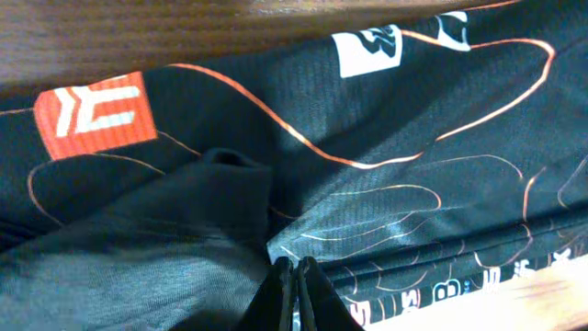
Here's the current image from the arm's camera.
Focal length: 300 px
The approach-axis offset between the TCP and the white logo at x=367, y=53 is 1.7 centimeters.
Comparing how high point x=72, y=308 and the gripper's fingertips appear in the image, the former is lower.
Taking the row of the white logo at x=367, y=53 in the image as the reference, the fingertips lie below it.
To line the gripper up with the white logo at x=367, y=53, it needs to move 2.1 centimeters right.
